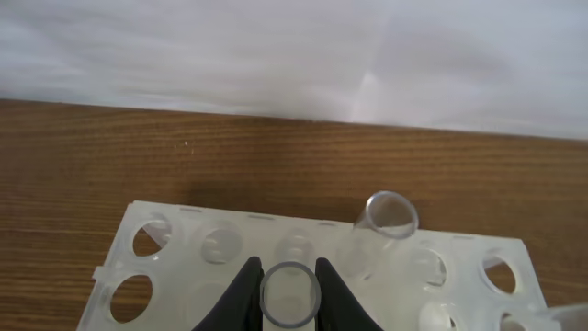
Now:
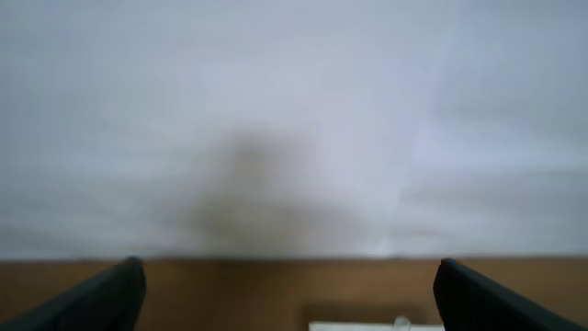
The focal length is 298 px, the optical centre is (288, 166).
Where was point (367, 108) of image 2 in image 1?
out of view
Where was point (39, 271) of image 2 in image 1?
out of view
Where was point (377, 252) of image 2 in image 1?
[348, 117]
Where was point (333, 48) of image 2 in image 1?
out of view
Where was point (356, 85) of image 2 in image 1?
out of view
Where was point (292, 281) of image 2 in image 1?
[185, 152]
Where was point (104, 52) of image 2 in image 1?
out of view
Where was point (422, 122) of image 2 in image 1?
out of view
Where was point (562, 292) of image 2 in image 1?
out of view
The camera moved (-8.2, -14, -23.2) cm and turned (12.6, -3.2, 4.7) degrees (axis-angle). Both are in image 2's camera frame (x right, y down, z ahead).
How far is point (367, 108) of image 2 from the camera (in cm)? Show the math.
Match in image 1: out of view, so can't triangulate
Depth by eye ≈ 30.7 cm
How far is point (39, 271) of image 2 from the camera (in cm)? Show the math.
Match in image 1: out of view, so can't triangulate
Depth by eye ≈ 53.4 cm
